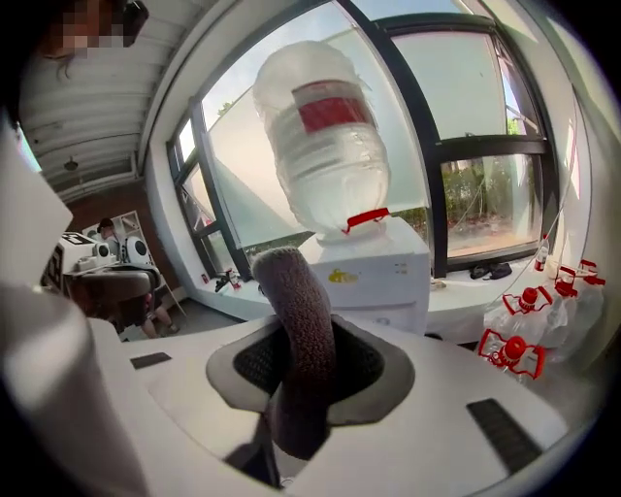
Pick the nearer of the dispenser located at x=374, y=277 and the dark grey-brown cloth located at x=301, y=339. the dark grey-brown cloth
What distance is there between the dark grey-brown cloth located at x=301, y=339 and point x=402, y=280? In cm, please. 22.3 cm
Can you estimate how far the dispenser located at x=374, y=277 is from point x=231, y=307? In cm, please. 159.9 cm
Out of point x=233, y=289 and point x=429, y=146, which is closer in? point x=429, y=146
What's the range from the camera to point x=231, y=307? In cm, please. 137.9 cm
